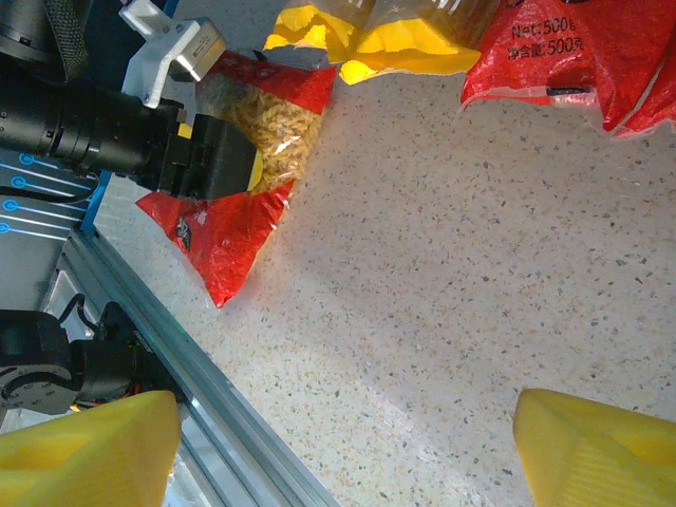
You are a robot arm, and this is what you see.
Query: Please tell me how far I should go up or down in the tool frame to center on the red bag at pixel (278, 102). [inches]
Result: up by 1.4
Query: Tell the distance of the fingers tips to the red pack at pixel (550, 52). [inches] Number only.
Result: 6.4
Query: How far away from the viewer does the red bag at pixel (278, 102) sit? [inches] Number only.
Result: 13.2
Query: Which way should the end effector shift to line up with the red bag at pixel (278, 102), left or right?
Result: left
